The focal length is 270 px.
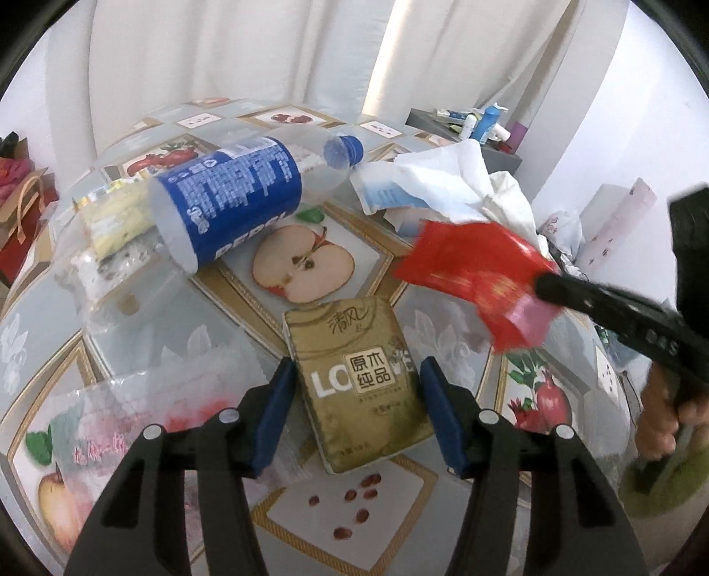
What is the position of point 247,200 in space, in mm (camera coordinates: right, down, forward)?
(-58, -53, 133)

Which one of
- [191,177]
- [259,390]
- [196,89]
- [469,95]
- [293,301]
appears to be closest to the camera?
[259,390]

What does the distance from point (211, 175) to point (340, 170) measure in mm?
93

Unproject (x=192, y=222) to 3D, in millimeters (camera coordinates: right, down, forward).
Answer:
(-80, -37, 113)

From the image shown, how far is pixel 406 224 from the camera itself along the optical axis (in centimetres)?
21.9

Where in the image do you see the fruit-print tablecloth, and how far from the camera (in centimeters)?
(132, 336), 11.5 centimeters

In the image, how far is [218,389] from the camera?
11.7 cm

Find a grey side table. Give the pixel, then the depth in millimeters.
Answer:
[487,147], 860 millimeters

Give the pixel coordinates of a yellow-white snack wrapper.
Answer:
(115, 222)

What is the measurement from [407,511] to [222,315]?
0.14 meters

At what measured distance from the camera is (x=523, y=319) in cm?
13.5

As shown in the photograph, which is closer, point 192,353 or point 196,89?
point 192,353

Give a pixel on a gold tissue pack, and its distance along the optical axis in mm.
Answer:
(359, 385), 108 mm

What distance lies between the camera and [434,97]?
0.90m

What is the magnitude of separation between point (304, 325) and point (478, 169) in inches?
9.63

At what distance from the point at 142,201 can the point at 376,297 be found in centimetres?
21.7

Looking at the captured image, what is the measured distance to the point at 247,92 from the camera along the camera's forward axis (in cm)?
72.2

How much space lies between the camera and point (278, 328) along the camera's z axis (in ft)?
0.48

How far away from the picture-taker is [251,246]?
0.576 ft

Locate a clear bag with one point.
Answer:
(132,416)

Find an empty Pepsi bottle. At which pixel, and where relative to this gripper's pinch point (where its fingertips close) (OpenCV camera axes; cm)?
[239,195], offset (-6.1, -9.0, -0.2)

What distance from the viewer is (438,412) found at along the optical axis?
0.292ft

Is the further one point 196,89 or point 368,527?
point 196,89
